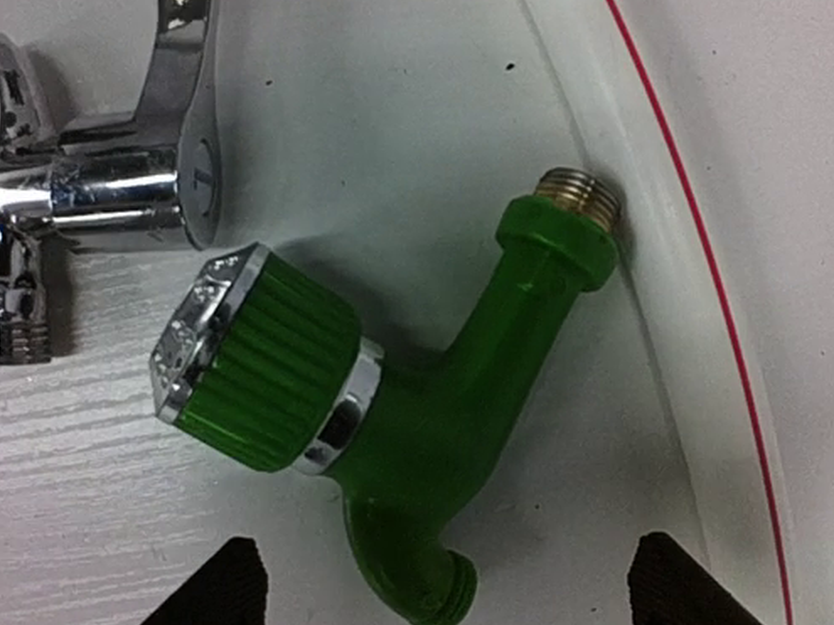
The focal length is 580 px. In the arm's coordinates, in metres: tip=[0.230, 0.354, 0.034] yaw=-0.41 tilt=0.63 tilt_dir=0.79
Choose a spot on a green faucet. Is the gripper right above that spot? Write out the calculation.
Green faucet: at (411, 406)
Where the gripper would land: (435, 529)
Offset right in the picture ~ -0.005 m
Offset up in the picture ~ 0.027 m
Picture right, in the arm's axes = (cos(yaw), sin(yaw)) = (cos(-0.41), sin(-0.41)) = (0.917, -0.399)
Picture up, in the arm's axes = (-sin(yaw), cos(yaw)) = (0.399, 0.917)
Move = offset right * picture right + offset up * picture up = -0.005 * (0.917, -0.399) + 0.027 * (0.399, 0.917) = (0.006, 0.027) m
Goal = tip + move = (0.230, 0.354) + (0.006, 0.027) = (0.236, 0.381) m
Distance to move = sqrt(0.006**2 + 0.027**2) = 0.028 m
Lined up (within 0.02 m)? 0.028 >= 0.02, so no
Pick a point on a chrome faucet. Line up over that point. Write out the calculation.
Chrome faucet: at (91, 187)
Where the gripper would land: (435, 529)
Offset right in the picture ~ -0.070 m
Offset up in the picture ~ 0.068 m
Picture right, in the arm's axes = (cos(yaw), sin(yaw)) = (cos(-0.41), sin(-0.41)) = (0.917, -0.399)
Picture up, in the arm's axes = (-sin(yaw), cos(yaw)) = (0.399, 0.917)
Move = offset right * picture right + offset up * picture up = -0.070 * (0.917, -0.399) + 0.068 * (0.399, 0.917) = (-0.037, 0.090) m
Goal = tip + move = (0.230, 0.354) + (-0.037, 0.090) = (0.193, 0.444) m
Distance to move = sqrt((-0.037)**2 + 0.090**2) = 0.097 m
Lined up before moving (within 0.02 m)? 0.097 >= 0.02, so no
